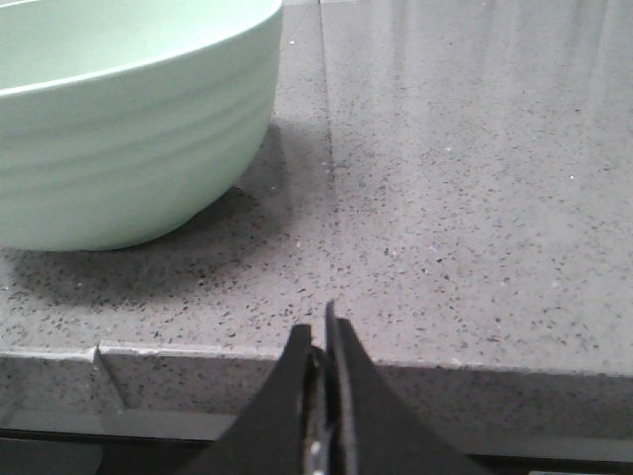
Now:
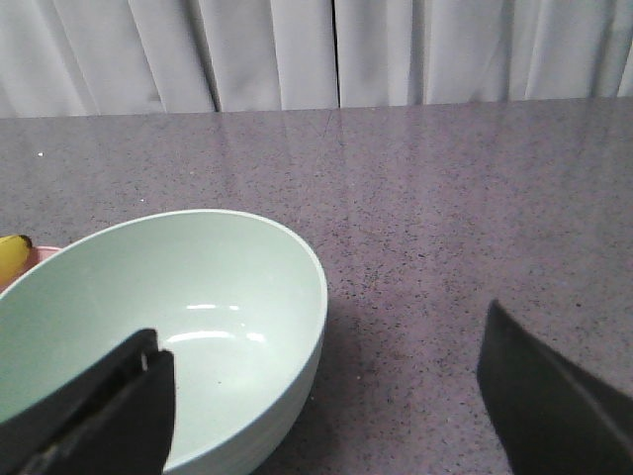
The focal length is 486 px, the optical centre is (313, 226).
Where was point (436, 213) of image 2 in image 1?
[420, 61]
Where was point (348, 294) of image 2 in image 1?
[320, 117]
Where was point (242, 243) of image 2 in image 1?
[193, 21]
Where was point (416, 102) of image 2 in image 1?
out of view
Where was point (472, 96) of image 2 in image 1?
out of view
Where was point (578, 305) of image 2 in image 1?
[575, 111]
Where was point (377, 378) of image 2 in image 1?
[348, 171]
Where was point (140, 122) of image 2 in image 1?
hidden
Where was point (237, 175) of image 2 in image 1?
hidden
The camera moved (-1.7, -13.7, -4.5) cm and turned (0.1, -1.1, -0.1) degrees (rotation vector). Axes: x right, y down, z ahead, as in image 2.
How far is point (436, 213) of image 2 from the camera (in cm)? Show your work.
Same point in image 1: (420, 61)
Lens distortion: small
Without the rotation = (420, 61) rotated by (-0.1, 1.1, 0.1) degrees = (430, 61)
Parallax in y = 61 - 213 = -152 px
Pixels from centre = 61 - 226 = -165 px
Depth = (focal length × move down - pixels from centre × move ahead) / parallax = (486 × (-13.7) - (-165) × (-4.5)) / (-152) = (-6658.2 - 742.5) / (-152) = -7400.7 / (-152) = 48.7 cm
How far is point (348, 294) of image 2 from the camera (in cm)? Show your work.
Same point in image 1: (320, 117)
Lens distortion: small
Without the rotation = (320, 117) rotated by (-0.1, 1.1, 0.1) degrees = (330, 118)
Parallax in y = 118 - 294 = -176 px
Pixels from centre = 118 - 226 = -108 px
Depth = (focal length × move down - pixels from centre × move ahead) / parallax = (486 × (-13.7) - (-108) × (-4.5)) / (-176) = (-6658.2 - 486) / (-176) = -7144.2 / (-176) = 40.6 cm
